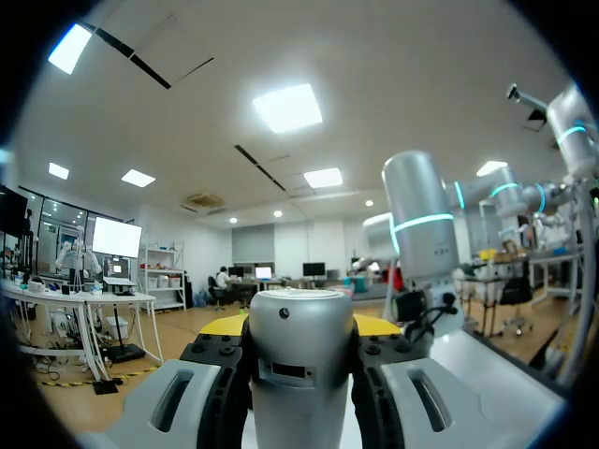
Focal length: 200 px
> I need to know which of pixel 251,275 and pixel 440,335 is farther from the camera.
It's pixel 251,275.
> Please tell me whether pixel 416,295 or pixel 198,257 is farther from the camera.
Pixel 198,257 is the more distant one.
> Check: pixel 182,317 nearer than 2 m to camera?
no
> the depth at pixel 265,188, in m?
Depth: 3.82 m.
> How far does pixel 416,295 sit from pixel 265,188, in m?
Roughly 3.82 m.
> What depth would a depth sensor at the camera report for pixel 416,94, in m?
It's 1.50 m away.
